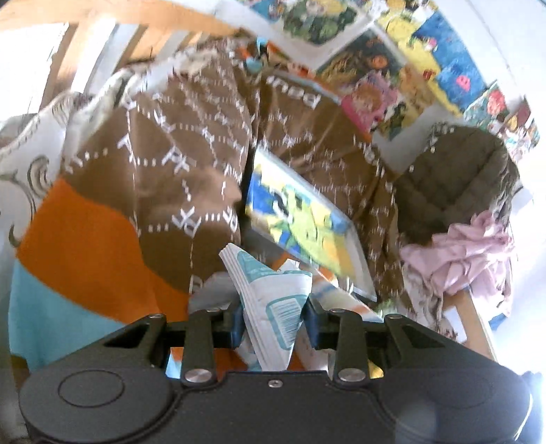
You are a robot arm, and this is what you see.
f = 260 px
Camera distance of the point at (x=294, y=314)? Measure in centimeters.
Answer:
12.2 cm
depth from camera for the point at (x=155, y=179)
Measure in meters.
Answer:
0.242 m
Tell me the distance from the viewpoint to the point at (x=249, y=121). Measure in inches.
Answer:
21.9 in
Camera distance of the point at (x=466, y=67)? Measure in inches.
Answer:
37.0 in
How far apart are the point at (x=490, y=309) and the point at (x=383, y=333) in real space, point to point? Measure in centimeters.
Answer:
99.8 cm
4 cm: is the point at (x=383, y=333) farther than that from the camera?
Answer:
yes
